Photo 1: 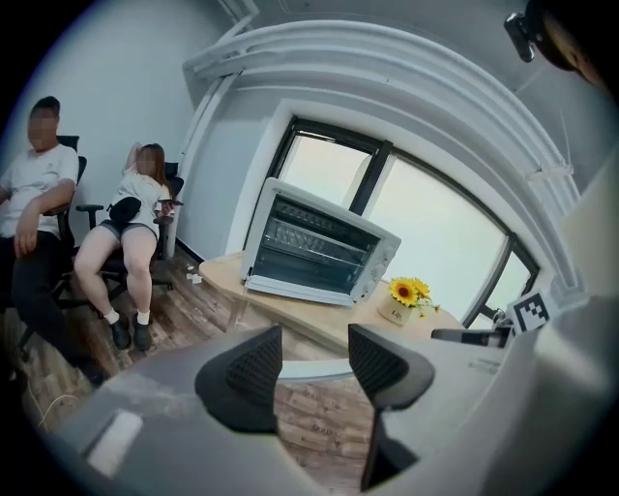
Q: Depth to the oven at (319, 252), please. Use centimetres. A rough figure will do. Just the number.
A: 39
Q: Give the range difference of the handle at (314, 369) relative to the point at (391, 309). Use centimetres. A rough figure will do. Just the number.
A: -25
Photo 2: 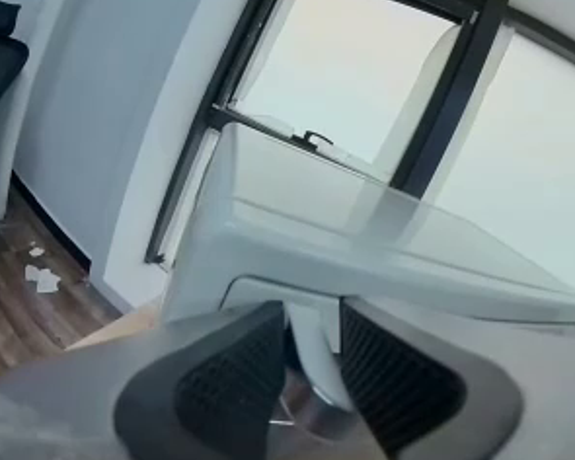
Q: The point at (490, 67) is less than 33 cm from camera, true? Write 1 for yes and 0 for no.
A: 0
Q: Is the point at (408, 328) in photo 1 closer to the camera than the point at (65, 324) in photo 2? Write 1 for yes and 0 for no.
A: 1
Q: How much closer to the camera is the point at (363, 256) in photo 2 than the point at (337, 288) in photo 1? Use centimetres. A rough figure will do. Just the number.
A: 31
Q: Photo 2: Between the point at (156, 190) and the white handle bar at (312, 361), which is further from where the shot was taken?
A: point at (156, 190)
